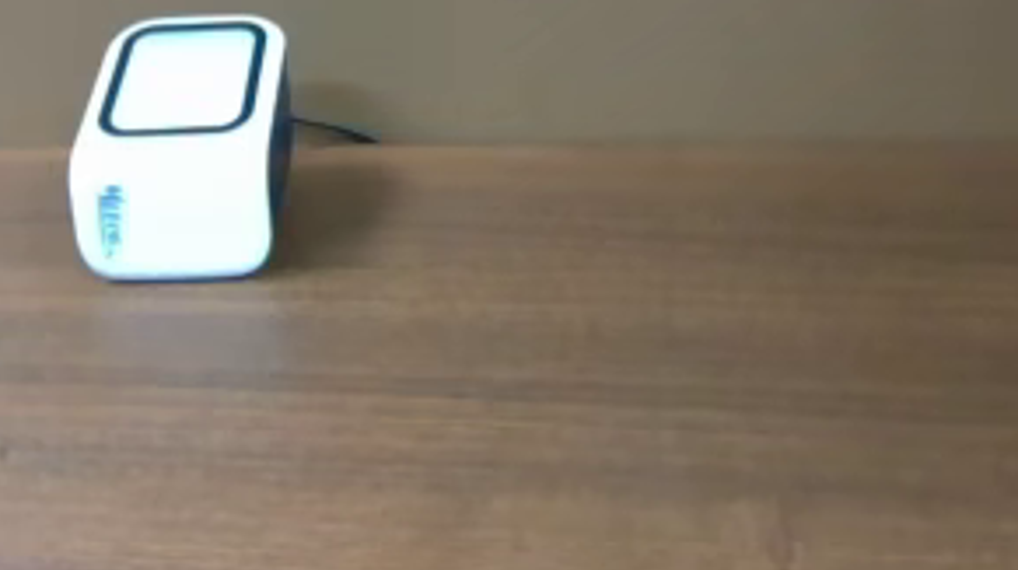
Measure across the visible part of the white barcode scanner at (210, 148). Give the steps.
Actual size ≈ 9.6 cm
Endpoints: (75, 148), (288, 148)
Size in pixels = 288 − 75 = 213 px
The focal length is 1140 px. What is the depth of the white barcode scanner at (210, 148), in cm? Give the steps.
Depth = focal length × actual size ÷ size in pixels = 1140 × 9.6 ÷ 213 = 51.4 cm
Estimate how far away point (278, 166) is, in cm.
53.2
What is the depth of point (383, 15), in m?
0.623
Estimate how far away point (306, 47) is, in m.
0.635
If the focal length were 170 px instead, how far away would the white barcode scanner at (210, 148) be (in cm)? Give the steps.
Depth = focal length × actual size ÷ size in pixels = 170 × 9.6 ÷ 213 = 7.7 cm
